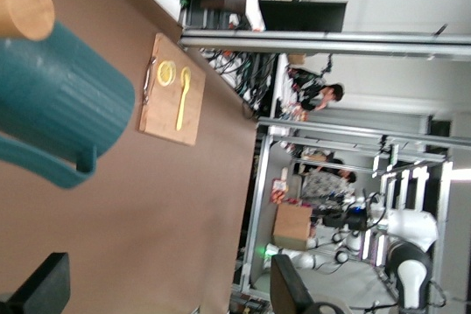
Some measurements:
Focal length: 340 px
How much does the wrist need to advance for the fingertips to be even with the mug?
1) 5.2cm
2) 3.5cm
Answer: 2
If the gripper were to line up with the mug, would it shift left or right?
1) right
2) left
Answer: 2
